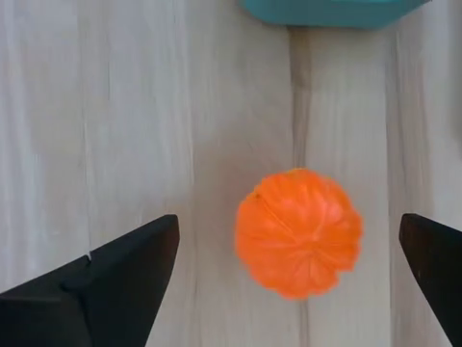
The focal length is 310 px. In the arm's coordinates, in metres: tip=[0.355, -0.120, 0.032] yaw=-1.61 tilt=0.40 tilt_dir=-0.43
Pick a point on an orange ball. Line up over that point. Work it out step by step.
Orange ball: pixel (298, 221)
Where the gripper would land: (292, 230)
Offset right in the picture ≈ 0.002 m
Offset up in the picture ≈ 0.003 m
Picture right, in the arm's axes = (cos(yaw), sin(yaw)) = (cos(-1.61), sin(-1.61)) = (-0.039, -0.999)
Picture up, in the arm's axes = (-sin(yaw), cos(yaw)) = (0.999, -0.039)
Move = offset right * picture right + offset up * picture up = 0.002 * (-0.039, -0.999) + 0.003 * (0.999, -0.039) = (0.003, -0.002) m
Goal = tip + move = (0.355, -0.120) + (0.003, -0.002) = (0.358, -0.122) m
Length of the move = sqrt(0.003^2 + (-0.002)^2) = 0.004 m
Lined up before the move (within 0.02 m)? 0.004 < 0.02, so yes
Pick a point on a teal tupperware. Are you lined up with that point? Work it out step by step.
Teal tupperware: pixel (352, 13)
Where the gripper would land: (292, 230)
Offset right in the picture ≈ 0.028 m
Offset up in the picture ≈ 0.085 m
Picture right, in the arm's axes = (cos(yaw), sin(yaw)) = (cos(-1.61), sin(-1.61)) = (-0.039, -0.999)
Picture up, in the arm's axes = (-sin(yaw), cos(yaw)) = (0.999, -0.039)
Move = offset right * picture right + offset up * picture up = 0.028 * (-0.039, -0.999) + 0.085 * (0.999, -0.039) = (0.084, -0.031) m
Goal = tip + move = (0.355, -0.120) + (0.084, -0.031) = (0.439, -0.151) m
Length of the move = sqrt(0.084^2 + (-0.031)^2) = 0.090 m
Lined up (within 0.02 m)? 0.090 >= 0.02, so no
